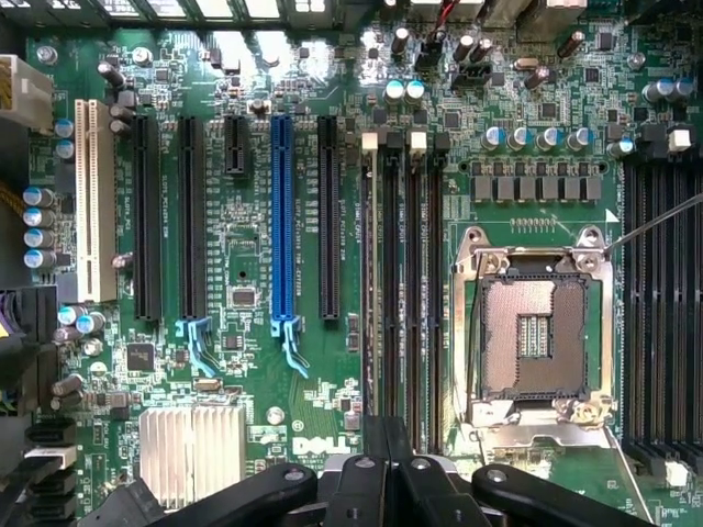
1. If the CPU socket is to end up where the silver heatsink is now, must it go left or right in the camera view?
Left.
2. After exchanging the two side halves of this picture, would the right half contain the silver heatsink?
Yes.
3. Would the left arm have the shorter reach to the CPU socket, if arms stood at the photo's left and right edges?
No.
